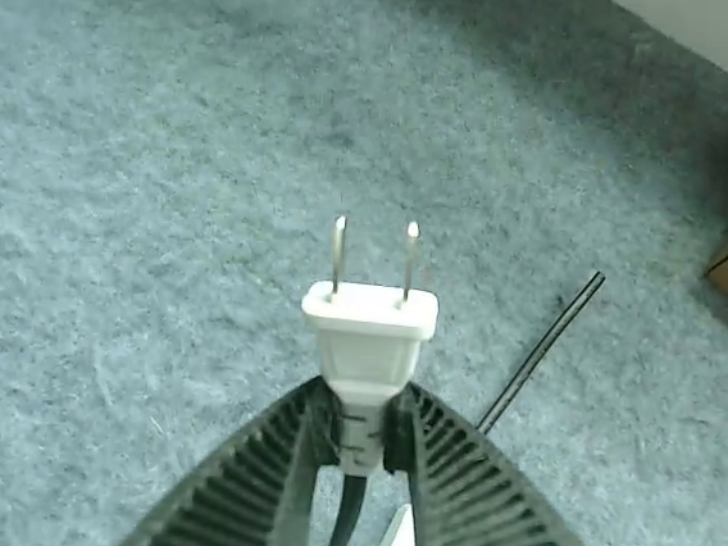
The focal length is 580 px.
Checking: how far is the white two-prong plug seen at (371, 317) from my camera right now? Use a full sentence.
From where the picture was taken, the white two-prong plug seen at (371, 317) is about 10.1 centimetres away.
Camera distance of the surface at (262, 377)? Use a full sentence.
From the lens, the surface at (262, 377) is about 23.9 centimetres away.
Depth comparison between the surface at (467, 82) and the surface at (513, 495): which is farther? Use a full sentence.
Of the surface at (467, 82) and the surface at (513, 495), the more distant from the viewpoint is the surface at (467, 82).
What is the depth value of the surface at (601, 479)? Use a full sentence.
From where the picture was taken, the surface at (601, 479) is about 23.7 centimetres away.
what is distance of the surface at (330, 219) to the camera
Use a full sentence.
The surface at (330, 219) sits 27.6 centimetres from the camera.
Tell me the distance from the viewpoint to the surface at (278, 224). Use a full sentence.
The surface at (278, 224) is at a depth of 27.0 centimetres.
